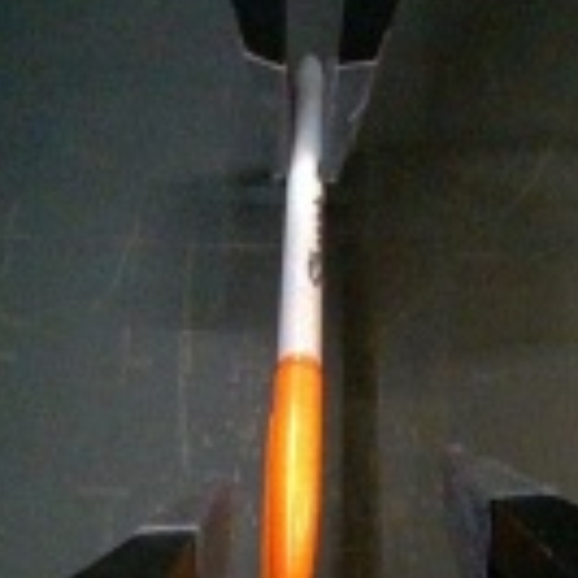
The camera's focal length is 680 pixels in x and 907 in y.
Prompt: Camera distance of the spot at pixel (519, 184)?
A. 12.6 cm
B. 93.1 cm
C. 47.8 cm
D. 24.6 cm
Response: D.

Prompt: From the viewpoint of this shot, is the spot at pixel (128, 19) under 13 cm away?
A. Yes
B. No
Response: B.

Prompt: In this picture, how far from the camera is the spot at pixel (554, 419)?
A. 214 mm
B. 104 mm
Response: A.

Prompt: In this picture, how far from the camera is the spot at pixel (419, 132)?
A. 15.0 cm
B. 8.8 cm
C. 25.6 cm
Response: C.

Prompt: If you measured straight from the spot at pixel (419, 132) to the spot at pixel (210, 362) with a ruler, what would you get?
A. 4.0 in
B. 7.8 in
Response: A.

